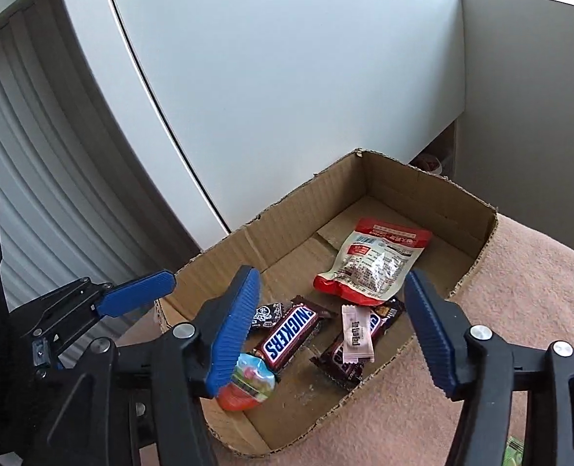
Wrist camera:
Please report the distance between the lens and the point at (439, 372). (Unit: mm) around 72 mm
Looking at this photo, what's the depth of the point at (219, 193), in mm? around 322 mm
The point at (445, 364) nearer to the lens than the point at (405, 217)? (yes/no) yes
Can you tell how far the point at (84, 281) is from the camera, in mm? around 174 mm
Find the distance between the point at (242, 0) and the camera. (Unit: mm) around 221 mm
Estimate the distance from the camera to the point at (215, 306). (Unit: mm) around 96 mm
